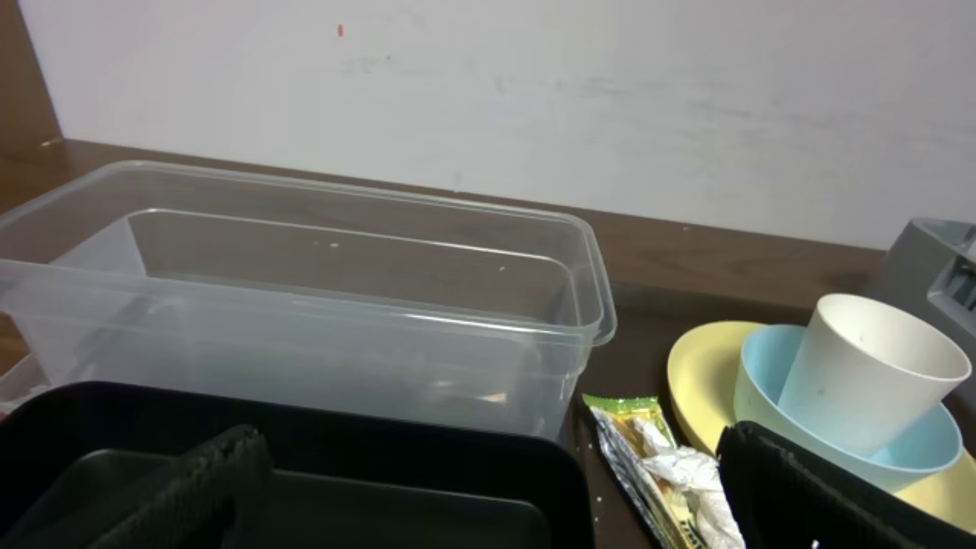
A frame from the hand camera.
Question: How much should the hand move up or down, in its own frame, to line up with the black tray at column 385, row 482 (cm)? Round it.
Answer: 14 centimeters down

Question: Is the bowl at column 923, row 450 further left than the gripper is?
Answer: no

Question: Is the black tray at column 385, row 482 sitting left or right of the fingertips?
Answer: left

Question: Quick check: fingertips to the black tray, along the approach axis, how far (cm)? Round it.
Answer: 12 centimeters

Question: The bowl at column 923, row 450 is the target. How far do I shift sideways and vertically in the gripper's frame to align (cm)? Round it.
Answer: 24 centimeters right, 14 centimeters down

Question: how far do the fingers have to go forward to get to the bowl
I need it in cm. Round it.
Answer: 13 centimeters

